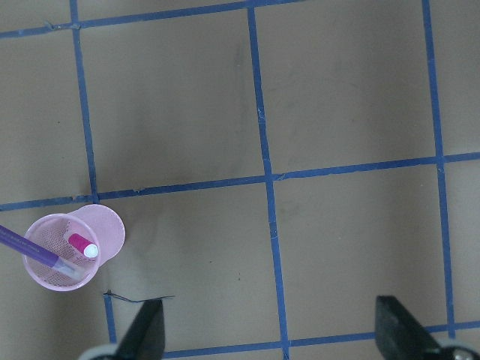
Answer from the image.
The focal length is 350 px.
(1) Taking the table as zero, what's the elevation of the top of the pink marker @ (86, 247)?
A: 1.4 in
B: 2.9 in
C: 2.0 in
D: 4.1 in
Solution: D: 4.1 in
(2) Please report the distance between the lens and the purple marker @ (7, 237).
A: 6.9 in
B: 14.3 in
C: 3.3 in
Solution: B: 14.3 in
